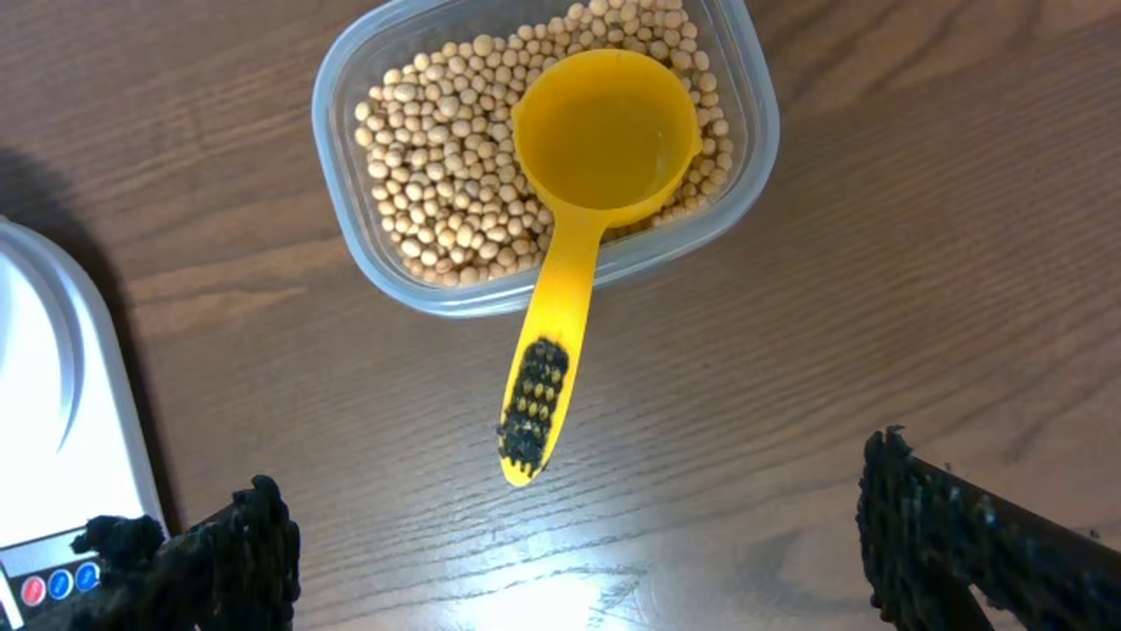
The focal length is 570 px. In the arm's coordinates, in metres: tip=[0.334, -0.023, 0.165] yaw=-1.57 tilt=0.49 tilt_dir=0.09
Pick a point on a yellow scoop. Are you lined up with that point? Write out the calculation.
Yellow scoop: at (605, 113)
Spot straight below the gripper: (574, 410)
Offset right in the picture ≈ 0.013 m
Offset up in the picture ≈ 0.118 m
Picture right, in the arm's axes = (cos(yaw), sin(yaw)) = (cos(-1.57), sin(-1.57)) = (0.001, -1.000)
Picture up, in the arm's axes = (-sin(yaw), cos(yaw)) = (1.000, 0.001)
Move = offset right × picture right + offset up × picture up = 0.013 × (0.001, -1.000) + 0.118 × (1.000, 0.001) = (0.118, -0.013) m
New position = tip + move = (0.334, -0.023) + (0.118, -0.013) = (0.452, -0.036) m
Distance to move = √(0.118² + (-0.013)²) = 0.119 m
Lined up (within 0.02 m)? 0.119 ≥ 0.02, so no
